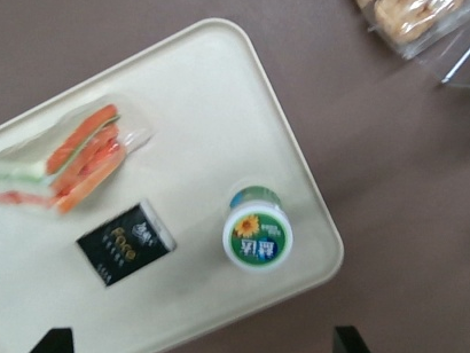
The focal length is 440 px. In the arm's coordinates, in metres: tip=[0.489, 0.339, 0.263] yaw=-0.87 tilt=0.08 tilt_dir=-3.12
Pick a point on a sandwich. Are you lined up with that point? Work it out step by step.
Sandwich: pixel (48, 172)
Where the gripper would land: (240, 181)
Error right in the picture: about -0.135 m
Error up in the picture: about 0.028 m
Picture right, in the arm's axes = (cos(yaw), sin(yaw)) = (cos(-0.87), sin(-0.87)) = (0.645, -0.764)
Picture up, in the arm's axes = (-sin(yaw), cos(yaw)) = (0.764, 0.645)
Move = error right * picture right + error up * picture up = -0.135 * (0.645, -0.764) + 0.028 * (0.764, 0.645) = (-0.066, 0.121) m
Goal = tip + move = (0.489, 0.339) + (-0.066, 0.121) = (0.423, 0.460) m
Distance to move = sqrt((-0.066)^2 + 0.121^2) = 0.138 m
Lined up (within 0.02 m)? 0.138 >= 0.02, so no
